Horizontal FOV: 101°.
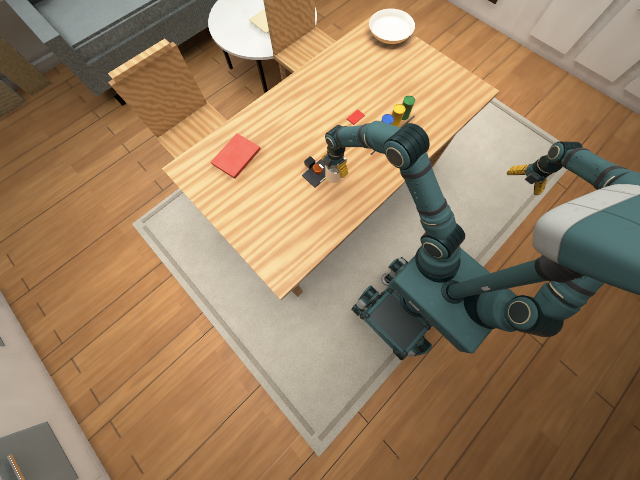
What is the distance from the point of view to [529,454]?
5.385 ft

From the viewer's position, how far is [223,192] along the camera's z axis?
4.463 feet

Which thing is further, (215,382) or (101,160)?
(101,160)

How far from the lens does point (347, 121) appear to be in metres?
1.485

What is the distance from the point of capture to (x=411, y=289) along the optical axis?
1032 mm

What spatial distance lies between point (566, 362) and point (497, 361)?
46.2cm

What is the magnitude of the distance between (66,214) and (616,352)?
4.227m

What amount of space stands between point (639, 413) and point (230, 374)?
2.662 metres

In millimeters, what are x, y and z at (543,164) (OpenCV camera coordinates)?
(788, -266, 935)

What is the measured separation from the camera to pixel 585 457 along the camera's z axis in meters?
1.633

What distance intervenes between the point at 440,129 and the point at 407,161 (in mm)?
963

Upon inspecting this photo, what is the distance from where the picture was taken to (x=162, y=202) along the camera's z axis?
2172mm

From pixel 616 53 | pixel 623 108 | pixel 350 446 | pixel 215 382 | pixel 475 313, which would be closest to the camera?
pixel 475 313

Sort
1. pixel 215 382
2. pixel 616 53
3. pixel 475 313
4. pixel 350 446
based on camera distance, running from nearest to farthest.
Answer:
pixel 475 313, pixel 350 446, pixel 215 382, pixel 616 53

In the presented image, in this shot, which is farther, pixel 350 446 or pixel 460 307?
pixel 350 446

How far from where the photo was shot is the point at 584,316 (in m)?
1.883

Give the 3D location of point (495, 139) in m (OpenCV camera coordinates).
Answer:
(1.532, -0.877, 2.317)

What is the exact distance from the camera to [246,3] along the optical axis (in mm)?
2249

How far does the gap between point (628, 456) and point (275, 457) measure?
7.135 ft

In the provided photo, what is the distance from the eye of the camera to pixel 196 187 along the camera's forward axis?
4.498 feet

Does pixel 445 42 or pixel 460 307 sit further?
pixel 445 42

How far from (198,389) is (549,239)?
2047 mm

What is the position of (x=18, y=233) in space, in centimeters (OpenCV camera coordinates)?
(-241.7, -5.2, 212.7)
